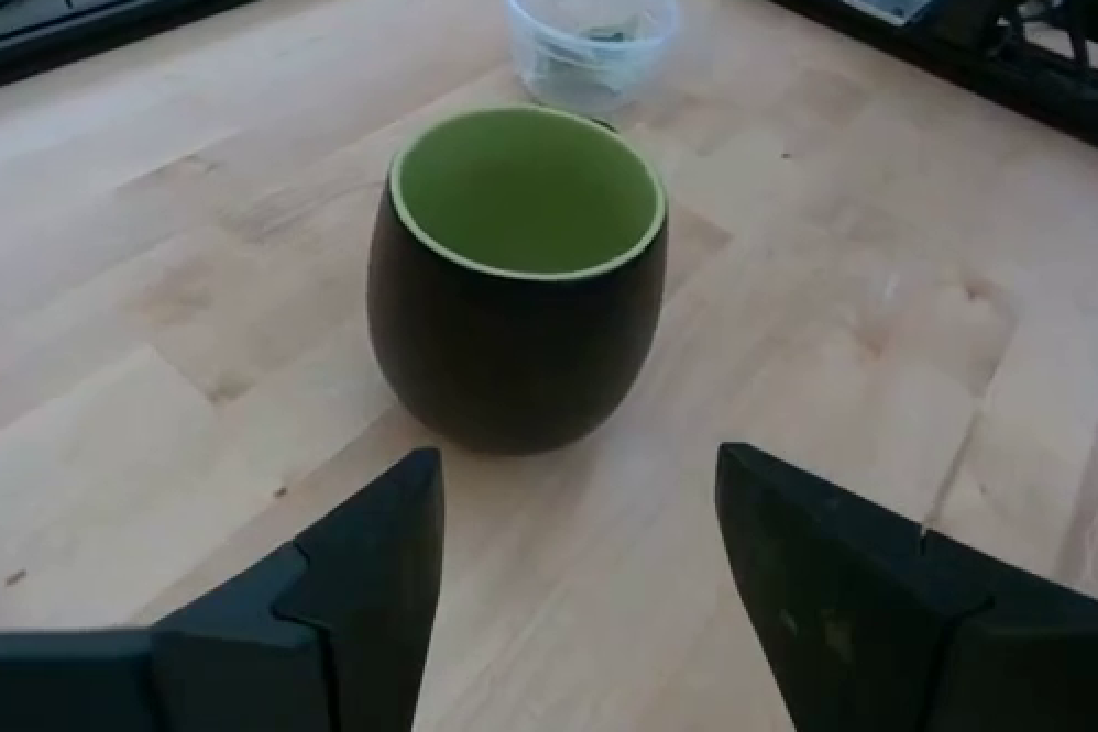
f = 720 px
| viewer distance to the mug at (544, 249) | 27 cm |
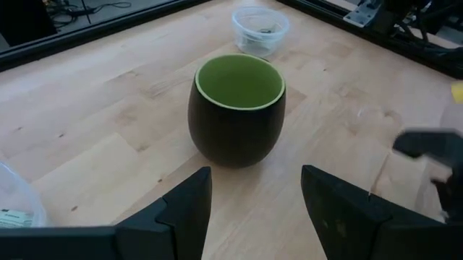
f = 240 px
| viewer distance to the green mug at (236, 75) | 26 cm |
